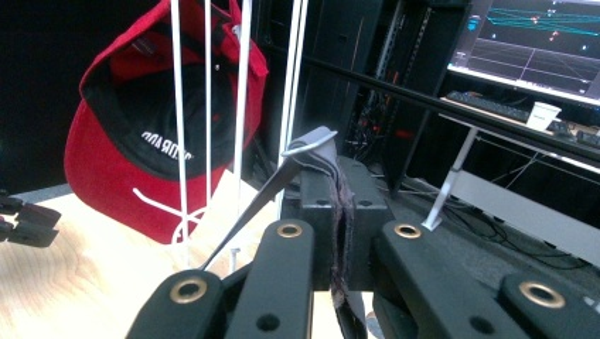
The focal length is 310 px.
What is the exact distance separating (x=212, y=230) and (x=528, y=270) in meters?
1.67

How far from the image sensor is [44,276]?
0.42 meters

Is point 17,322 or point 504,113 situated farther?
point 504,113

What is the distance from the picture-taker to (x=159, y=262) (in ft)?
1.55

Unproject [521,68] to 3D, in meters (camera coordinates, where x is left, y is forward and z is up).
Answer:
(-0.910, 1.252, 0.414)

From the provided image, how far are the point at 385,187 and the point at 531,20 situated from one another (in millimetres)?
1129

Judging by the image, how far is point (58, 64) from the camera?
1.12m

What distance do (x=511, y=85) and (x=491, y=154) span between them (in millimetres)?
474

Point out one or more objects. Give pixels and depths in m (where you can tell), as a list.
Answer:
- red cap [135,175]: 0.358 m
- grey strap [283,175]
- monitor [531,36]: 1.212 m

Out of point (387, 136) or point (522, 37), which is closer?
point (522, 37)

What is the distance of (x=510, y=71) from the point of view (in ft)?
4.19

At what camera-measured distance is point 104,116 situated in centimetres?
33.6

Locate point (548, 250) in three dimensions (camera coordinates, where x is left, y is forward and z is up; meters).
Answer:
(-1.376, 1.688, -0.452)

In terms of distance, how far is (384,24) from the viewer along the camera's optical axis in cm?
188.6

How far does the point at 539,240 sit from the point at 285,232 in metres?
2.21

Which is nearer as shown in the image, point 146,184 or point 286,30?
point 146,184

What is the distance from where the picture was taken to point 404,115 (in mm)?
1790

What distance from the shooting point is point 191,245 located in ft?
1.69
